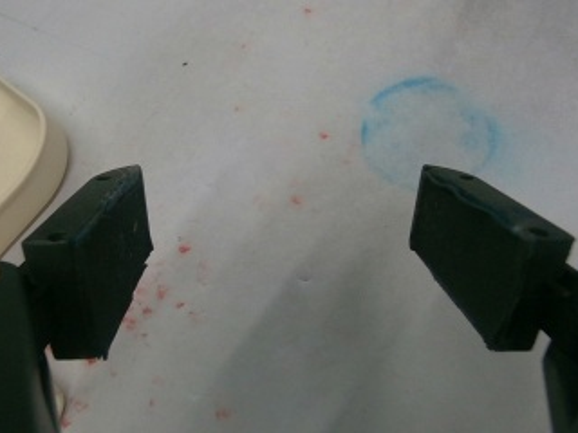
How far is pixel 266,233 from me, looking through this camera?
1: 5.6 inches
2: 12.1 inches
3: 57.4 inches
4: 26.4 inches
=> 1
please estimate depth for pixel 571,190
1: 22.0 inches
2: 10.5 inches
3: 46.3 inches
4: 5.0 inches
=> 4
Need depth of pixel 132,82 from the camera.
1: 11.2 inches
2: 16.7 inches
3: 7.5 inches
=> 3
